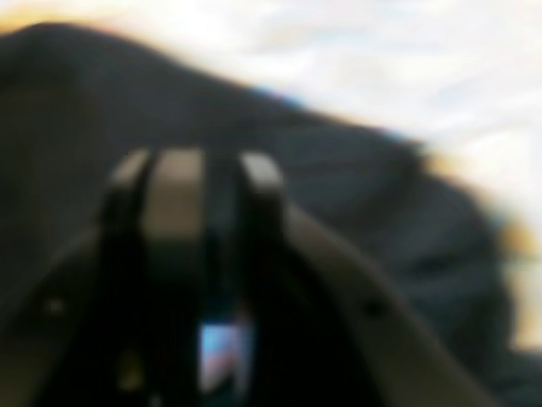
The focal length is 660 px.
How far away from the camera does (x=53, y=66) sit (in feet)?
0.61

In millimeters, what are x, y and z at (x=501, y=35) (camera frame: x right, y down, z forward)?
(72, -52, 221)

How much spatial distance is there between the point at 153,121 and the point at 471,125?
100 millimetres

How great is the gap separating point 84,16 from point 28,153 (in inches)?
2.02

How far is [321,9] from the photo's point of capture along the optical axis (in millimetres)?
214

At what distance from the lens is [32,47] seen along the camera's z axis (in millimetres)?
187

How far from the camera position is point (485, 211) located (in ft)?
0.69

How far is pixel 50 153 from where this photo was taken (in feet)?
0.58

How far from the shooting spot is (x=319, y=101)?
21.0cm

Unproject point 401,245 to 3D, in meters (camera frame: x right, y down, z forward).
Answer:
(0.034, 0.011, 0.183)

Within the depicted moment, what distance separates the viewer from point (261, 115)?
19.4 centimetres

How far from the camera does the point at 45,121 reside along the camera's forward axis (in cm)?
17.9

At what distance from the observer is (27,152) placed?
17.7 centimetres

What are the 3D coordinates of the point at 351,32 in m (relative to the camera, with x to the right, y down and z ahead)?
(0.024, -0.053, 0.215)

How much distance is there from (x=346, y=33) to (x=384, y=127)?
32 mm
